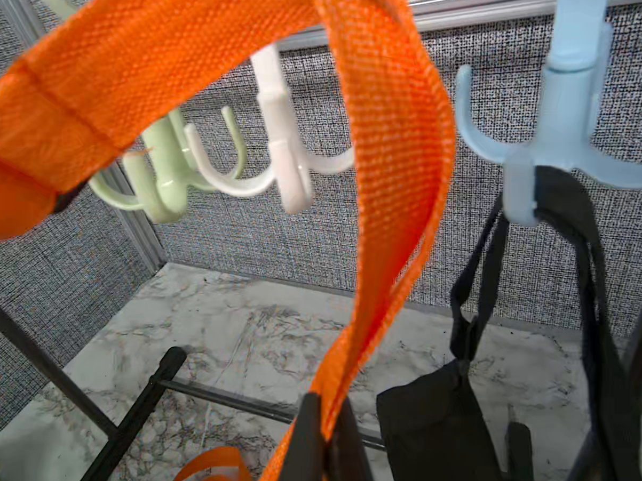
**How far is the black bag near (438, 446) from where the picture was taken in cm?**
roughly 26.8 centimeters

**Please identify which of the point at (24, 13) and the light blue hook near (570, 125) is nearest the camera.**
the light blue hook near (570, 125)

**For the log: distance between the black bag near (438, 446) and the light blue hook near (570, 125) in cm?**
roughly 22.9 centimeters

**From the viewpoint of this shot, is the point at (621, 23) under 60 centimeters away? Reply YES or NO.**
YES

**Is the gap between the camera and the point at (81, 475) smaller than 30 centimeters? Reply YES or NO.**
NO

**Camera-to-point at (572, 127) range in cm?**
roughly 12.1 centimeters

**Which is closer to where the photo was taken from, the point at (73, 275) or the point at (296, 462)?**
the point at (296, 462)

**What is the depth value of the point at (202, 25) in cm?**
roughly 10.9 centimeters

